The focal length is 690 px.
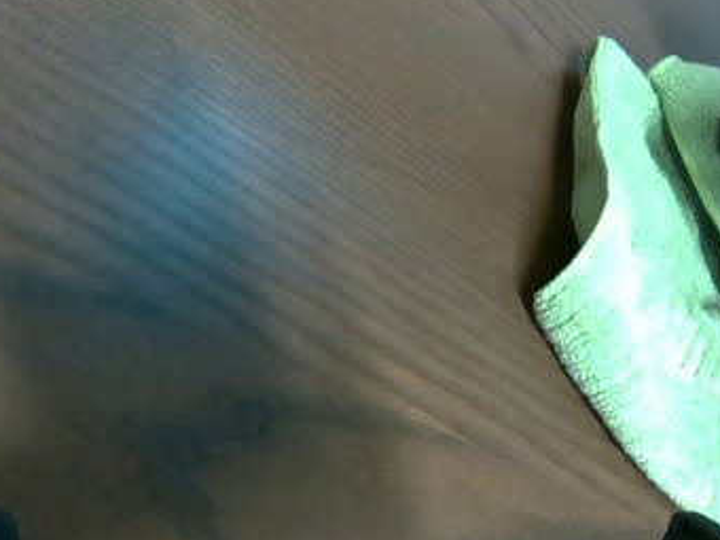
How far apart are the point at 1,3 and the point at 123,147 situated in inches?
1.84

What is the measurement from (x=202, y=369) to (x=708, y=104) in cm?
28.1

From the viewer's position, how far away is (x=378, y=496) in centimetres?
20.0

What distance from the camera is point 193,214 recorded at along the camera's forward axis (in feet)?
0.63

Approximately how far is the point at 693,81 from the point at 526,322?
0.558ft

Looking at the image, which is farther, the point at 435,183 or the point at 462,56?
the point at 462,56

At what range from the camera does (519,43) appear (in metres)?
0.32

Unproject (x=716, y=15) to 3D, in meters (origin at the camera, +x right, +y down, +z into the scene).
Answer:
(0.234, -0.167, 0.468)

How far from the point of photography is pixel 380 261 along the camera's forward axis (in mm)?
227

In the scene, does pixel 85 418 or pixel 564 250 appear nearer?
pixel 85 418

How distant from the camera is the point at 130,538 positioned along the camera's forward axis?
0.16 meters

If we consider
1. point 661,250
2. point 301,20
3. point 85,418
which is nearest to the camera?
point 85,418

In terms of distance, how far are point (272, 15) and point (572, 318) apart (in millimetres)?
153

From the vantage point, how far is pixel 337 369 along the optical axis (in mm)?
205

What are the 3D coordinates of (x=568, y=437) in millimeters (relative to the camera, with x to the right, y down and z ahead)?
(77, 62, 257)

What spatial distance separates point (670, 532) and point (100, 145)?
157 mm

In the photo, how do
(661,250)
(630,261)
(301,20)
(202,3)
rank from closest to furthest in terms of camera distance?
(202,3) → (301,20) → (630,261) → (661,250)

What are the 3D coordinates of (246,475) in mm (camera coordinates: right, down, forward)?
(-30, 54, 178)

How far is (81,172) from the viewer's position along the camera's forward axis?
175mm

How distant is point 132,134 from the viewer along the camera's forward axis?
0.613ft

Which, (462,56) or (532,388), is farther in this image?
(462,56)

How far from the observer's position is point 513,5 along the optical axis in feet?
1.05

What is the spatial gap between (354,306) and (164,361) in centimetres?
6.5
